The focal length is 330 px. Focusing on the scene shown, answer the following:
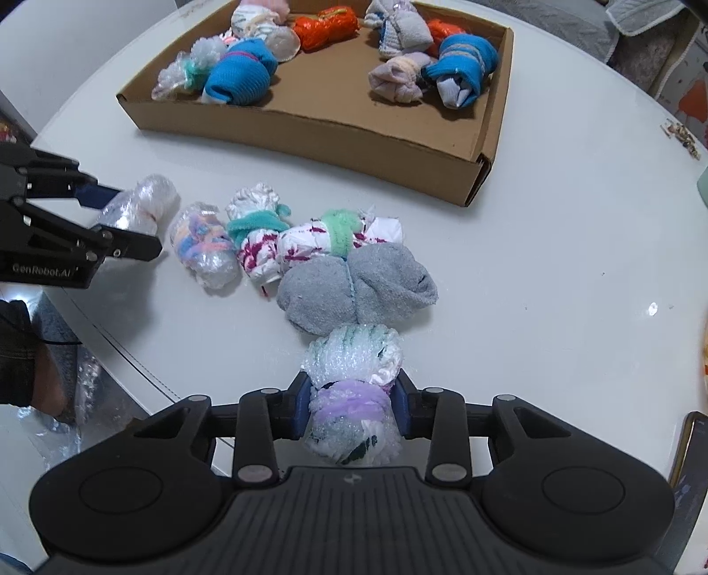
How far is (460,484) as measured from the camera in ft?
0.177

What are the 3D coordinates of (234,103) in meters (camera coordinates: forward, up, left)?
(0.202, 0.149, 0.091)

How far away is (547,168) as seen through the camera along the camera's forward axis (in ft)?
0.659

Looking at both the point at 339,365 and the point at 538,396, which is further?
the point at 538,396

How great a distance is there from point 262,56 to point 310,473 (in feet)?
0.926

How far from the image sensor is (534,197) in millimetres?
192

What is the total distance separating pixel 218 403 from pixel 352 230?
11.2cm

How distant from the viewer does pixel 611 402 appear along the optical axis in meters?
0.150

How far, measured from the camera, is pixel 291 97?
0.721 ft

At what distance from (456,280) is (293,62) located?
0.792 ft

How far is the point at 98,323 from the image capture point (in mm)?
170

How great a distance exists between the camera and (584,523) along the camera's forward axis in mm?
35

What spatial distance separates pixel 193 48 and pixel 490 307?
0.318 m

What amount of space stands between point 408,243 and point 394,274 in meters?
0.048

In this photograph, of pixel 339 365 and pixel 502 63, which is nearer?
pixel 339 365

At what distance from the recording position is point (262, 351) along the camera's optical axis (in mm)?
165

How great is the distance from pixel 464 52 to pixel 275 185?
175mm

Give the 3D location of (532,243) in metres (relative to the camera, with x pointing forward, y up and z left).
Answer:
(0.181, 0.036, -0.111)

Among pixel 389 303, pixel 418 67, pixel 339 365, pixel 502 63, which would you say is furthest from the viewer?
pixel 418 67

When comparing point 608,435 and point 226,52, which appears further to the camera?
point 226,52

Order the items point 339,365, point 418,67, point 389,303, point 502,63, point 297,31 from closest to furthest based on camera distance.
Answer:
point 339,365 → point 389,303 → point 502,63 → point 418,67 → point 297,31

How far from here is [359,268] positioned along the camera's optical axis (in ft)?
0.459

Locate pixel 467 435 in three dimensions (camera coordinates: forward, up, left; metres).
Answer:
(0.069, -0.032, -0.026)
